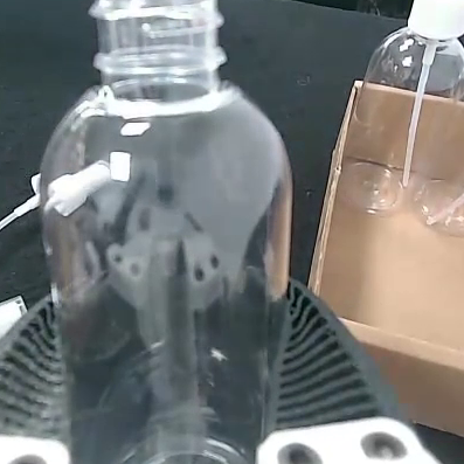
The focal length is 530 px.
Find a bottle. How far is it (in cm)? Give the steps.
Position in the image: (423, 60)
Opposite edges: (382, 43), (457, 81)
Span in pixels = √((457 − 382)² + (81 − 43)²) = 84 px
Real span ≈ 3.9 cm
Distance = focal length × real span ÷ span in pixels = 530 × 3.9 ÷ 84 = 24.6 cm
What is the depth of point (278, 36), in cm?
36.7
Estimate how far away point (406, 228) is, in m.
0.276
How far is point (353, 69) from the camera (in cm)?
34.8
